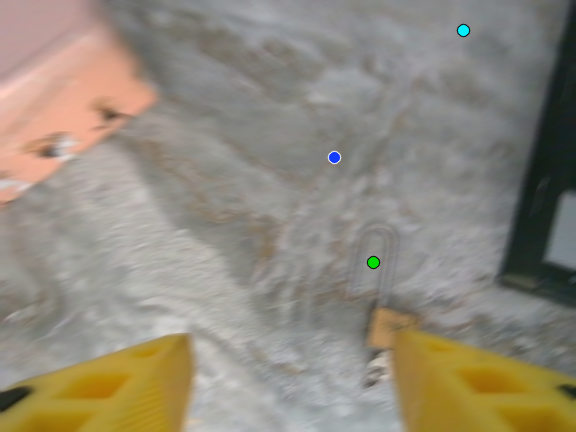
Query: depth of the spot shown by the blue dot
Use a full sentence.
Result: The spot shown by the blue dot appears at a camera distance of 25 cm.
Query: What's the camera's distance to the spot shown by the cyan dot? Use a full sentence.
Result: The spot shown by the cyan dot lies at roughly 26 cm from the camera.
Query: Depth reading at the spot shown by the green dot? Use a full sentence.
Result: The spot shown by the green dot sits 24 cm from the camera.
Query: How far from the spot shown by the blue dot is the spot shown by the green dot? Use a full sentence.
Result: The spot shown by the blue dot lies at a distance from the spot shown by the green dot of about 8 cm.
